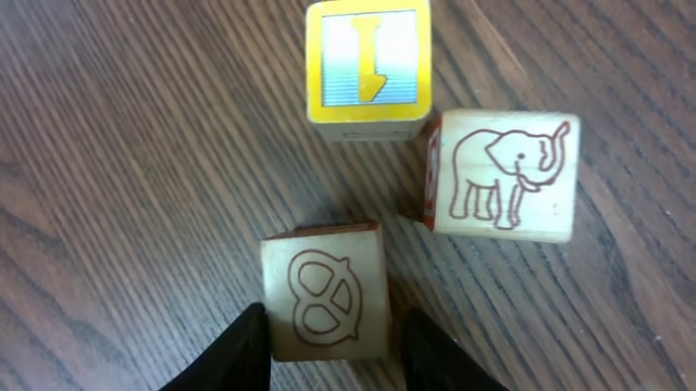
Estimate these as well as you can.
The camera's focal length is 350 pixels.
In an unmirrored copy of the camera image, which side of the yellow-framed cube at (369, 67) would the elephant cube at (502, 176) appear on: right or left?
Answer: right
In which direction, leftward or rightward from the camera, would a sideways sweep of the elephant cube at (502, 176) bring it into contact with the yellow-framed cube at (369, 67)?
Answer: leftward
